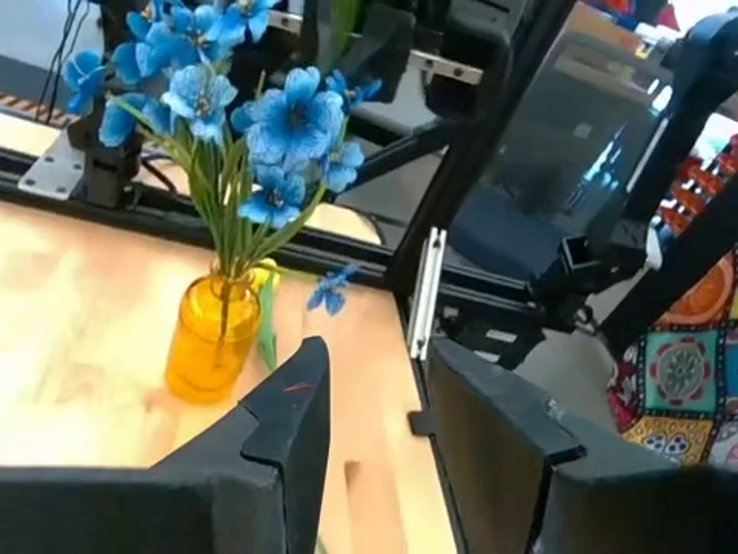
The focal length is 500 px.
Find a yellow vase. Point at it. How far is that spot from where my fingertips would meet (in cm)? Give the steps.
Where the fingertips would meet: pixel (375, 369), depth ≈ 11.0 cm
Yellow vase: pixel (214, 336), depth ≈ 37.6 cm
Forward = object depth − fingertip depth = 37.6 − 11.0 = 26.6 cm
Right of the fingertips ≈ -9.7 cm
Down from the fingertips ≈ 2.2 cm
Distance = √(forward² + right² + down²) = √(26.6² + (-9.7)² + 2.2²) = 28.4 cm
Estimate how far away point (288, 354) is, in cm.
49.1
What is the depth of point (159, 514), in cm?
3.5
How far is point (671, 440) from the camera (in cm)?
155.9
